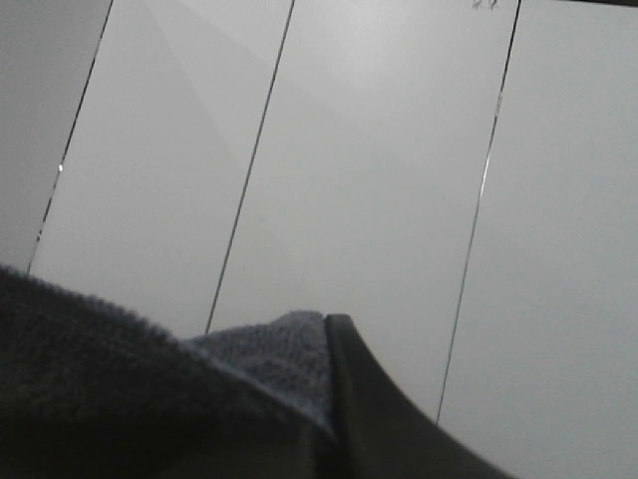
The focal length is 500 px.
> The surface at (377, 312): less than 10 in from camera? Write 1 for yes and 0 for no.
0
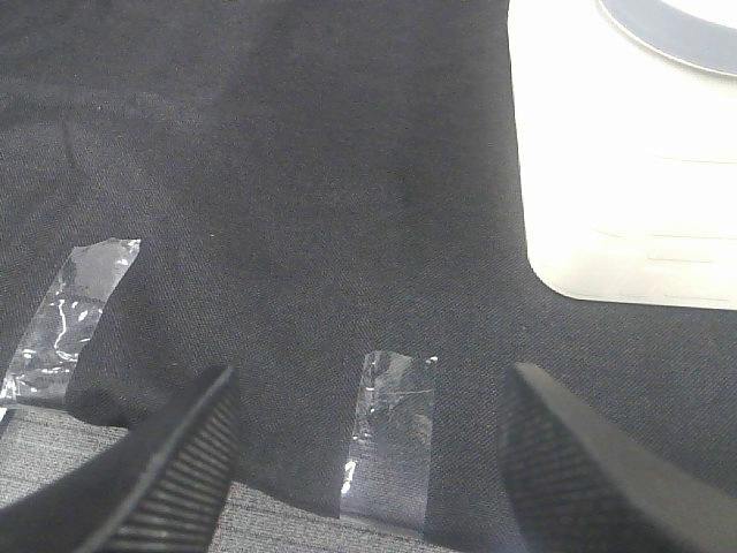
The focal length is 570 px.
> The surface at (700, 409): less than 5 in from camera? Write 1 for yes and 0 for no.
0
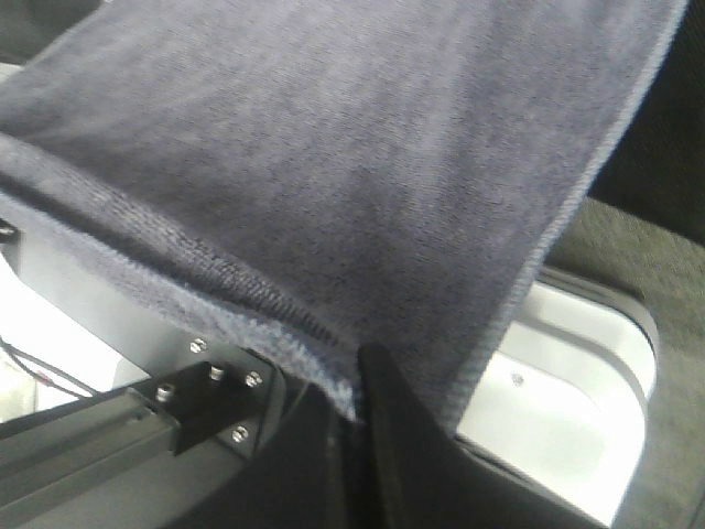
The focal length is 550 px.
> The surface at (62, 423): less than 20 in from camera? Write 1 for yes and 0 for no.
1
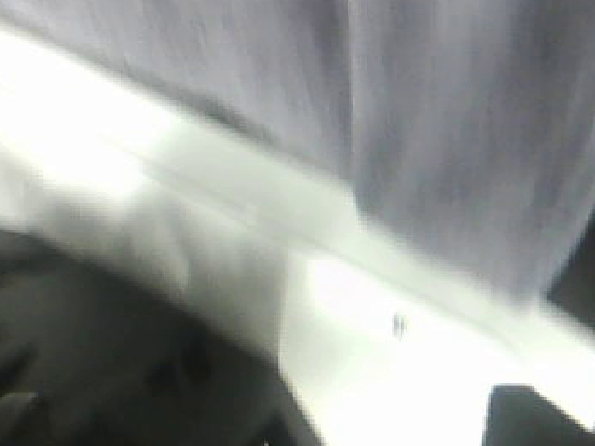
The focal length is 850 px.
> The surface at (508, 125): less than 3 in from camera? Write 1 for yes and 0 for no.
0
